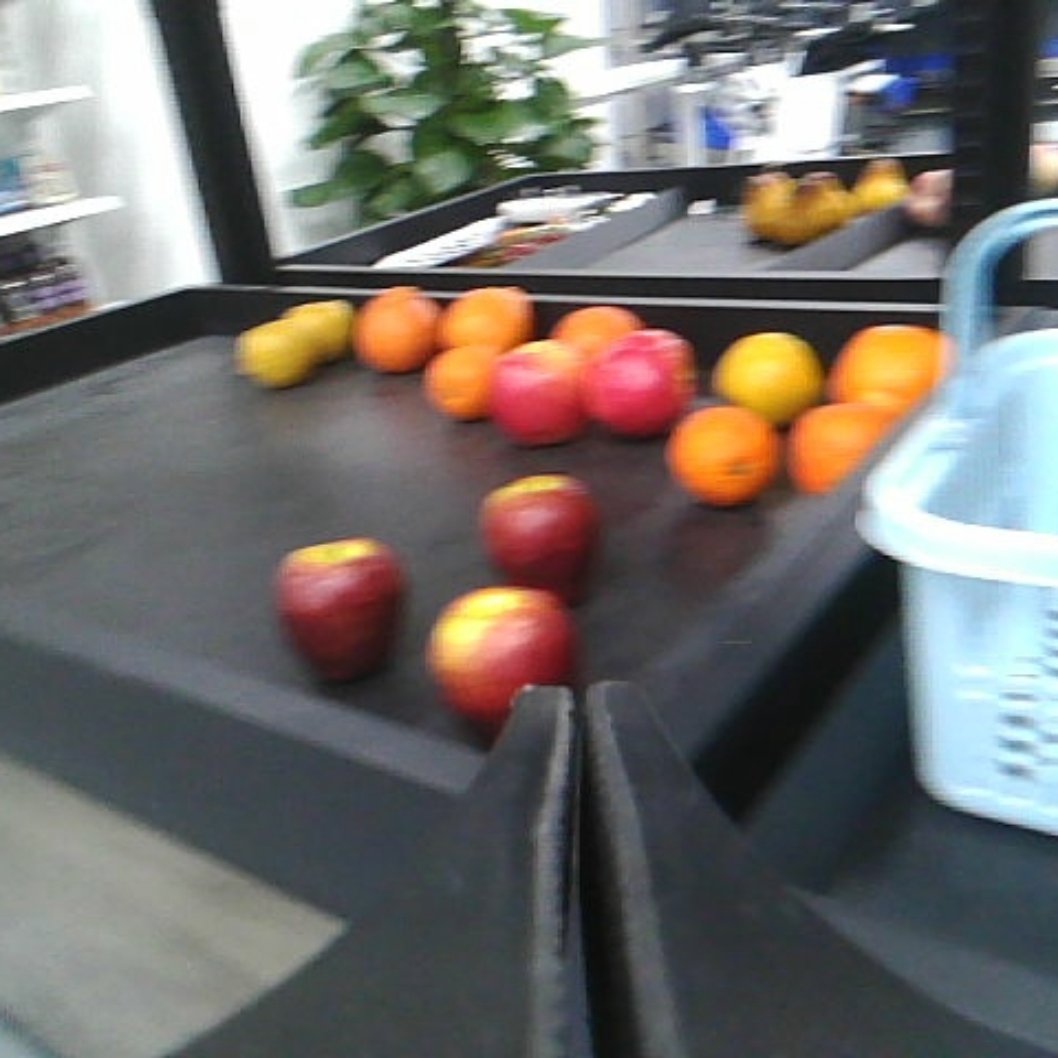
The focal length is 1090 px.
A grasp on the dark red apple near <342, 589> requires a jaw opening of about 0.071 m.
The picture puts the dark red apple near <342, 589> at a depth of 0.625 m.
